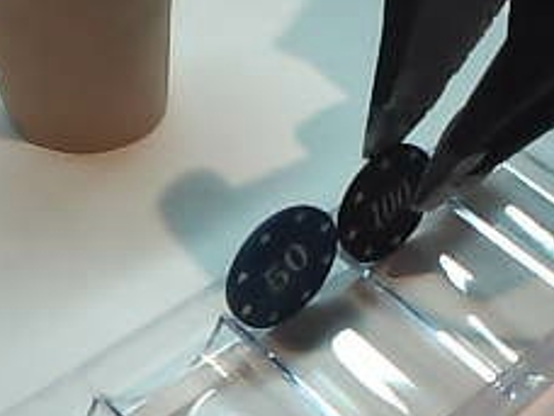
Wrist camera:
(1) Would a 8 cm slot accommodate the blue chip located at 283,266 widthwise?
Solution: Yes
(2) Please tell me the depth of the edge-on black chip located at 380,217 as seen from the camera. Report lengths in cm. A rough figure will do.
Solution: 32
